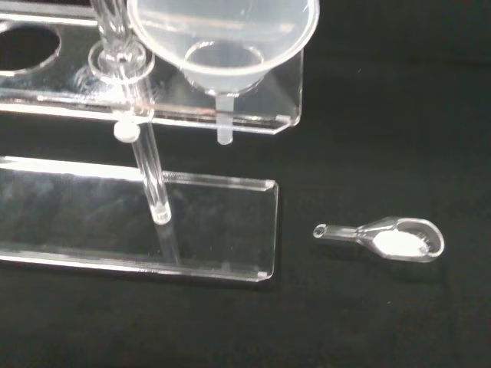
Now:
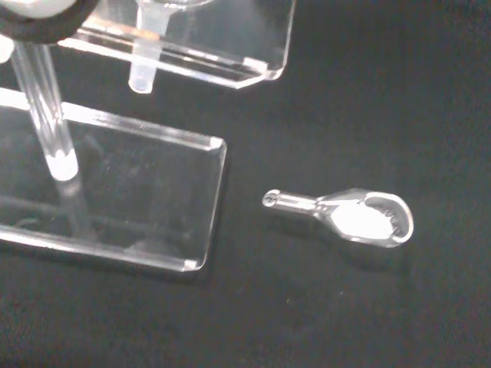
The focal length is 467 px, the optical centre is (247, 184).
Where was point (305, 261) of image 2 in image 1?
[354, 280]
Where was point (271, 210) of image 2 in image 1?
[321, 239]
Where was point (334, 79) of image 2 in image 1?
[363, 132]
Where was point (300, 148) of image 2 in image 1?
[340, 190]
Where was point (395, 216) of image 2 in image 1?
[427, 237]
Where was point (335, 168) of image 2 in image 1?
[372, 203]
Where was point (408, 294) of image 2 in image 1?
[447, 303]
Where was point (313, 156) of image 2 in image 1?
[352, 195]
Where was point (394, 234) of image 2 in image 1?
[429, 251]
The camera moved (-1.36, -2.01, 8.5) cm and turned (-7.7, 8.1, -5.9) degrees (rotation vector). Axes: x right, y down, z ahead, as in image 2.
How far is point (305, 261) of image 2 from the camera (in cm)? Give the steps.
Same point in image 1: (354, 280)
Lens distortion: small
With the camera's turn undone = (354, 280) rotated by (7.7, -8.1, 5.9) degrees = (278, 221)
Disparity in y = 221 - 261 = -40 px
Pixels from centre = 221 - 184 = 37 px
Depth = (focal length × move down - pixels from centre × move ahead) / disparity = (467 × (-2.01) - 37 × 8.5) / (-40) = (-938.67 - 314.5) / (-40) = -1253.17 / (-40) = 31.3 cm
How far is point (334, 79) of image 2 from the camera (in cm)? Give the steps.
Same point in image 1: (363, 132)
Lens distortion: small
With the camera's turn undone = (363, 132) rotated by (7.7, -8.1, 5.9) degrees = (305, 78)
Disparity in x = 305 - 334 = -29 px
Pixels from centre = 305 - 247 = 58 px
Depth = (focal length × move right - pixels from centre × move ahead) / disparity = (467 × (-1.36) - 58 × 8.5) / (-29) = (-635.12 - 493) / (-29) = -1128.12 / (-29) = 38.9 cm
